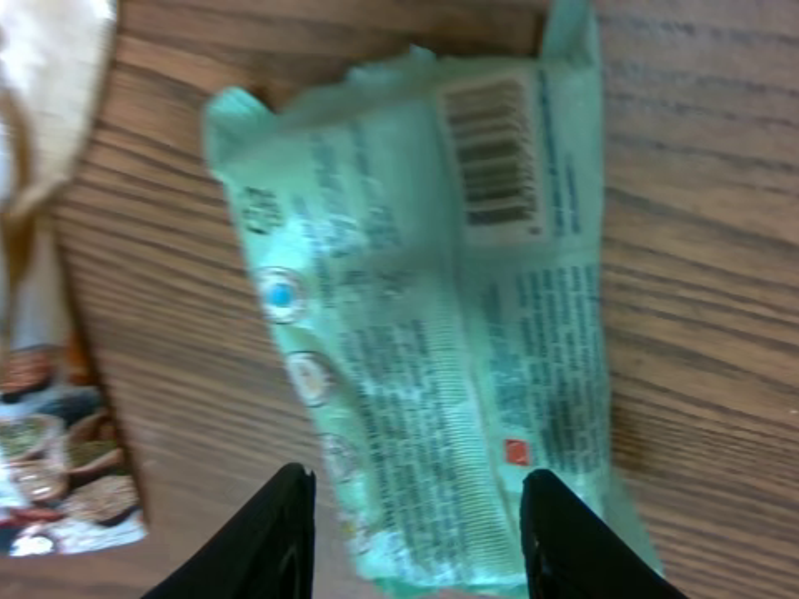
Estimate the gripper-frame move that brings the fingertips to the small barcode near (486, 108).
right: 1.0 cm; up: 6.2 cm; forward: 2.8 cm
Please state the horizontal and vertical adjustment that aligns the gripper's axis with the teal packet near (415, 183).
left: 0.3 cm; up: 4.9 cm
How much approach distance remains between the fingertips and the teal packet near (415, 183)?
2.7 cm
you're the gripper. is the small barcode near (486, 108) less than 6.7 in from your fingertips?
yes
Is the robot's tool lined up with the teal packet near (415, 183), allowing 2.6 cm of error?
no
